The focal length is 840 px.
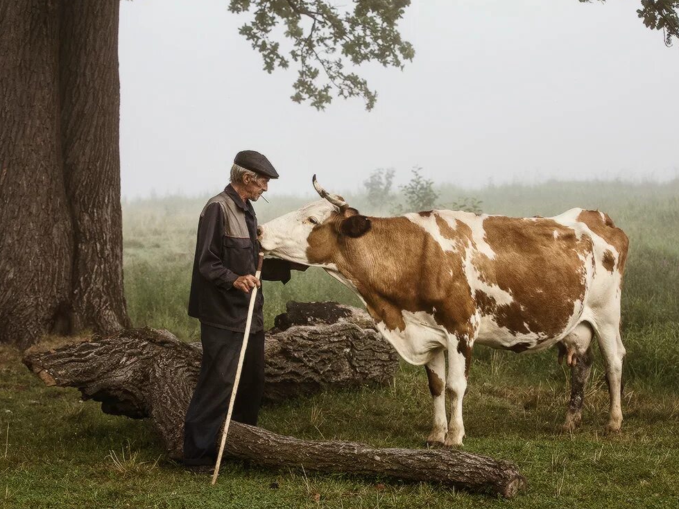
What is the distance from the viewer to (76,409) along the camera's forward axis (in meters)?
8.56

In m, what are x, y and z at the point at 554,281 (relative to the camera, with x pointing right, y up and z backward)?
(1.99, -0.25, -7.74)

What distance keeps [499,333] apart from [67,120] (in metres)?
6.68

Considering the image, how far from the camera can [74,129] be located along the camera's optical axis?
11.1 m

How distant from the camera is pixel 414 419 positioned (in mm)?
8372

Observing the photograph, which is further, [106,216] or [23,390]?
[106,216]

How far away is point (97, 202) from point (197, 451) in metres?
5.66

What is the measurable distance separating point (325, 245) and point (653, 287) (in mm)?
7855

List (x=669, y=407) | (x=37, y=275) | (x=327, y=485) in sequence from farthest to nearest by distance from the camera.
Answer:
1. (x=37, y=275)
2. (x=669, y=407)
3. (x=327, y=485)

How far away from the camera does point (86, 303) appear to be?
35.7ft

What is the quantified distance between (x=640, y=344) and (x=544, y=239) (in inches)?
136

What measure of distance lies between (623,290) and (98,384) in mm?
8823

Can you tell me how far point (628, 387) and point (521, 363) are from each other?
4.72 feet

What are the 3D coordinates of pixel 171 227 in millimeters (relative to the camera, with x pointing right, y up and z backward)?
(-4608, 733, -23047)

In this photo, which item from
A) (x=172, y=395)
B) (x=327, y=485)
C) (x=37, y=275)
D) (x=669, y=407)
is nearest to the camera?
(x=327, y=485)

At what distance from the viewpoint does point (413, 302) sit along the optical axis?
7156mm

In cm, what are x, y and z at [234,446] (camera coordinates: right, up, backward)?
(-80, -146, -635)

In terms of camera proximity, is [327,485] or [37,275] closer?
[327,485]

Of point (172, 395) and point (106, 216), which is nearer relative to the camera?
point (172, 395)

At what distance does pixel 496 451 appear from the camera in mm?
6848

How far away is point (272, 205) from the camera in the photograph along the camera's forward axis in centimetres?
2971

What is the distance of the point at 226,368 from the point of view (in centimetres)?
640

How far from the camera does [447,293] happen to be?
707 centimetres
